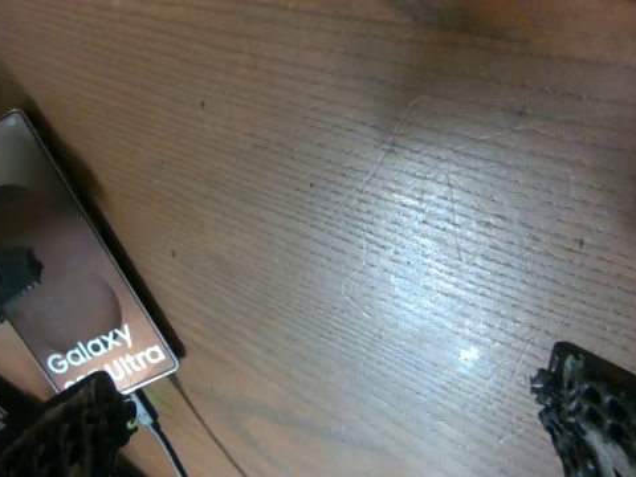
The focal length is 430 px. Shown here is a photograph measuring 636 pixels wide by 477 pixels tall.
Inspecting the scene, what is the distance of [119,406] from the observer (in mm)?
98

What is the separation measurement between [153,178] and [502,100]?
151mm

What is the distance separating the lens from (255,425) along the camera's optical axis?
246mm

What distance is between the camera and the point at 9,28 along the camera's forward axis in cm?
20.2

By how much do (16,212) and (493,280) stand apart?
23.9 centimetres

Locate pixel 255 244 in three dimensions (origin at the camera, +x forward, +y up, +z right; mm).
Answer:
(186, -3, -27)

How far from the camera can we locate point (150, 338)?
0.24 meters

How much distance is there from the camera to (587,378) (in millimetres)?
81

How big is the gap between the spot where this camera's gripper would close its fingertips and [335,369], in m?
0.10

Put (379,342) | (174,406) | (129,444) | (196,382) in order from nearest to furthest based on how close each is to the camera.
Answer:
1. (379,342)
2. (196,382)
3. (174,406)
4. (129,444)

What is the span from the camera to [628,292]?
123 mm

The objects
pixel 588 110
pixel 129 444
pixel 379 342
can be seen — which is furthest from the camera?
pixel 129 444

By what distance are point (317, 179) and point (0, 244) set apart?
19.6cm

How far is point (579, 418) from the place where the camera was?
0.270 feet

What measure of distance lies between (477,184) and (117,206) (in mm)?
177

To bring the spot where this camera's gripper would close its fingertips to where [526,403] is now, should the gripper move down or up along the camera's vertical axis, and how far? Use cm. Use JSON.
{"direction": "down", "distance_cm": 2.5}

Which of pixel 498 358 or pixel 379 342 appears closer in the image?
pixel 498 358

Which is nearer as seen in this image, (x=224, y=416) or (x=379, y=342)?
(x=379, y=342)

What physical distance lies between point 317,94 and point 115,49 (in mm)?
95

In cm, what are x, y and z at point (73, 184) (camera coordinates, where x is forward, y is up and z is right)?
(23.0, 2.9, -13.2)

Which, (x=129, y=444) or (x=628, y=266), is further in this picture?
(x=129, y=444)

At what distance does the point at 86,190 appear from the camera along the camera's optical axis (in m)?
0.23

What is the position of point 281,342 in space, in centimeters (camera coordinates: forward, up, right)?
(20.4, -4.9, -1.7)

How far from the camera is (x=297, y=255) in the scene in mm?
177

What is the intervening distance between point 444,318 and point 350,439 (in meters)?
0.09

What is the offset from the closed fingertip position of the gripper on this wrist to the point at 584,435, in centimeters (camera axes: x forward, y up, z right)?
(-1.4, -0.3, 5.1)

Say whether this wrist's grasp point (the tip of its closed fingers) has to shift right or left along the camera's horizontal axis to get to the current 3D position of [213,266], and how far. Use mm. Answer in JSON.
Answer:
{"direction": "left", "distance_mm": 49}
